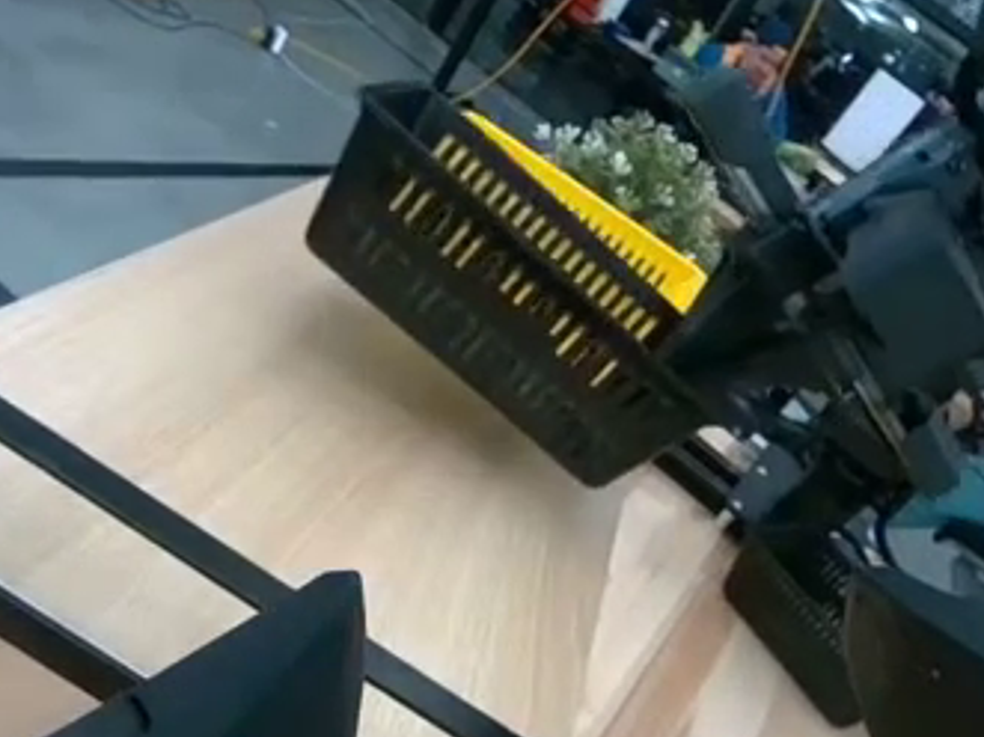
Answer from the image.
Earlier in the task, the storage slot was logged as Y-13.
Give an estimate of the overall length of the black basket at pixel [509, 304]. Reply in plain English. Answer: Probably 6.0 inches.
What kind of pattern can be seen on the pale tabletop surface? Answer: It has a light wood-grain pattern.
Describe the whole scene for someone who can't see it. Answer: A tilted view shows a dark slotted container above a light wooden table, with something bright yellow and a plant with small white flowers at its far side. Dark mechanical parts are on the right, and dark gripper fingers show along the bottom. Behind them are a grey floor with cables and a cluttered background.
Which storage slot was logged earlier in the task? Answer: The storage slot logged was Y-13.
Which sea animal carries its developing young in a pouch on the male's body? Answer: The seahorse carries its young in a pouch on the male.
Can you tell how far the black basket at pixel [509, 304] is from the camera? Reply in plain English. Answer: Approximately 13.0 inches.
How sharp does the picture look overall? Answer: The picture is rather soft and blurry, with little fine detail.
